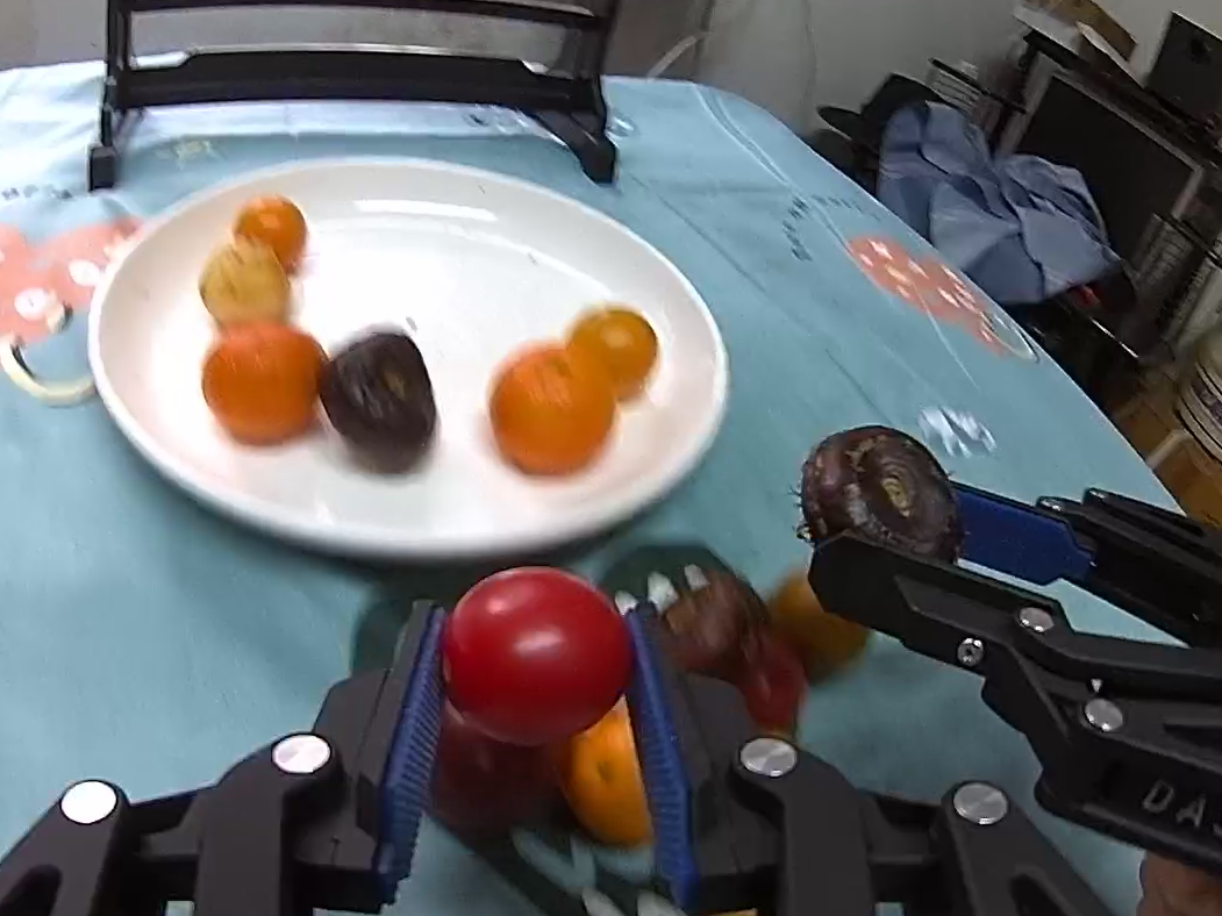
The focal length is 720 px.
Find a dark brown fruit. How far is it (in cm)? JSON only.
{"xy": [372, 391], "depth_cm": 22.3}
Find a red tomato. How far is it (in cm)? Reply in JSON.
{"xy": [534, 648], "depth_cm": 10.2}
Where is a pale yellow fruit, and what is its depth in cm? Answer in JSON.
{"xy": [243, 280], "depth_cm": 26.1}
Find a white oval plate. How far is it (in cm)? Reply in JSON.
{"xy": [483, 265], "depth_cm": 35.2}
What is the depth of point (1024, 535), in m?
0.14
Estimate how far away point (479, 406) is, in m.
0.28
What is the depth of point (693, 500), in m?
0.27
